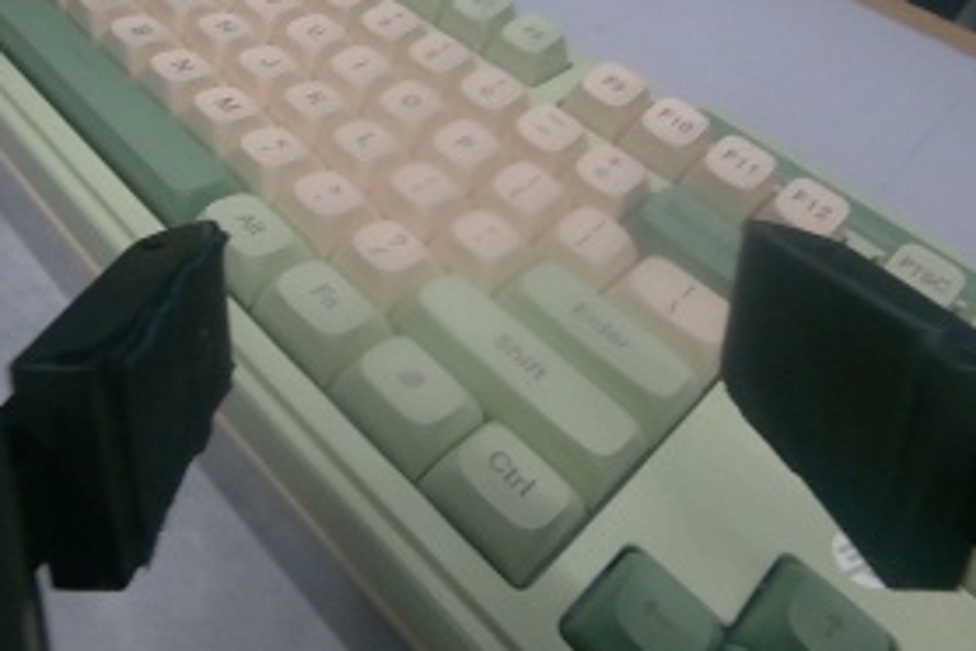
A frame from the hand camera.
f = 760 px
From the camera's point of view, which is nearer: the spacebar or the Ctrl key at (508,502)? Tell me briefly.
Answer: Looks like the Ctrl key.
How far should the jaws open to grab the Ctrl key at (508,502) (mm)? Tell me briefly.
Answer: That'd be about 22 millimetres.
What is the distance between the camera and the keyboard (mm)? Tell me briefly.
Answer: Approximately 194 millimetres.
